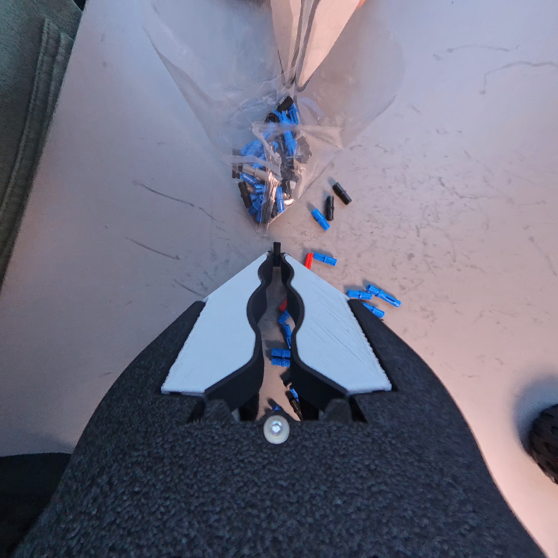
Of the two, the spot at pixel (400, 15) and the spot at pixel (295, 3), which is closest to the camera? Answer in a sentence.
Of the spot at pixel (400, 15) and the spot at pixel (295, 3), the shallower in depth is the spot at pixel (295, 3).
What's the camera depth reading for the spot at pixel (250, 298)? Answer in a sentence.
Measured from the camera, the spot at pixel (250, 298) is 9.7 cm away.
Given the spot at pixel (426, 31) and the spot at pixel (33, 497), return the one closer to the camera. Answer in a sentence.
The spot at pixel (426, 31) and the spot at pixel (33, 497) differ in depth, and the closer of them is the spot at pixel (33, 497).
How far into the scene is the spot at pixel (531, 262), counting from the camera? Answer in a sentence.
In camera coordinates, the spot at pixel (531, 262) has a depth of 16.4 cm.
